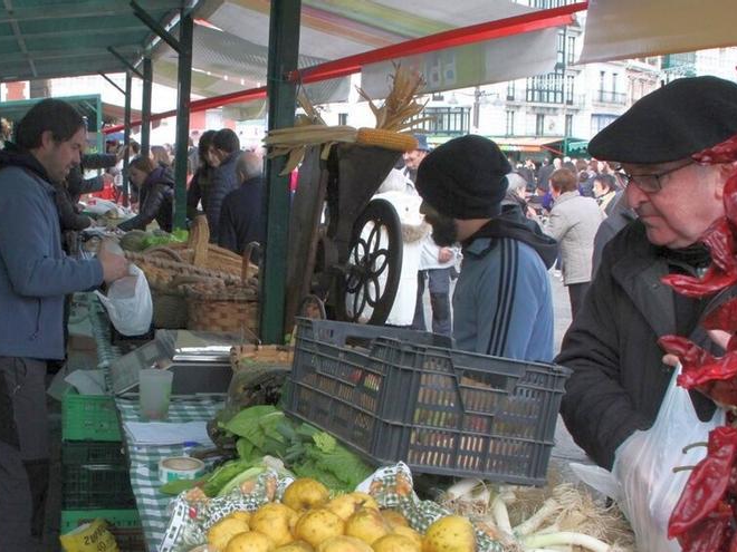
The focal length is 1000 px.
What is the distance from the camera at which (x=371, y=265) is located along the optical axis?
412 centimetres

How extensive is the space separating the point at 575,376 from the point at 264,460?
84 centimetres

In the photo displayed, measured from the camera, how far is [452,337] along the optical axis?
334 centimetres

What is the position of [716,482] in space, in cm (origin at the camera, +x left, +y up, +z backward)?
(-50, -30, -147)

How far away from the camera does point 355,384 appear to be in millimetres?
2587

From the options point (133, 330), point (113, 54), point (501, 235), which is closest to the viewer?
point (501, 235)

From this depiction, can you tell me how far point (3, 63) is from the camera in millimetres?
11887

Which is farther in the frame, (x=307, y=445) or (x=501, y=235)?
(x=501, y=235)

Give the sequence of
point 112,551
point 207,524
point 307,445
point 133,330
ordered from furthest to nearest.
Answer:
1. point 133,330
2. point 112,551
3. point 307,445
4. point 207,524

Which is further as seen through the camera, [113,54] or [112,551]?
[113,54]

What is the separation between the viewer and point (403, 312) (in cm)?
738

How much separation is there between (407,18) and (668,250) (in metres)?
4.53

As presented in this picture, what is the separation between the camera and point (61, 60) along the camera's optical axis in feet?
43.7

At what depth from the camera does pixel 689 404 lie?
1.89 meters

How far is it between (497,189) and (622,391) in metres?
1.12

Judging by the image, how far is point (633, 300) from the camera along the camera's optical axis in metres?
2.42

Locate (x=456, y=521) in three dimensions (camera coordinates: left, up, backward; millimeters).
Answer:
(-178, -499, -2036)

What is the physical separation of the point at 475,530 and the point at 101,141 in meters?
21.5

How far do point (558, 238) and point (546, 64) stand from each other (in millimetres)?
5310

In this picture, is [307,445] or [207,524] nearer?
[207,524]

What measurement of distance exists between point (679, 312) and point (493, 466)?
22.6 inches

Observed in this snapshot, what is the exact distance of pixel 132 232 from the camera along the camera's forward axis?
844cm

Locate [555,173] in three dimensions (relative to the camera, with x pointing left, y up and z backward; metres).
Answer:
(-2.03, 1.11, -10.93)
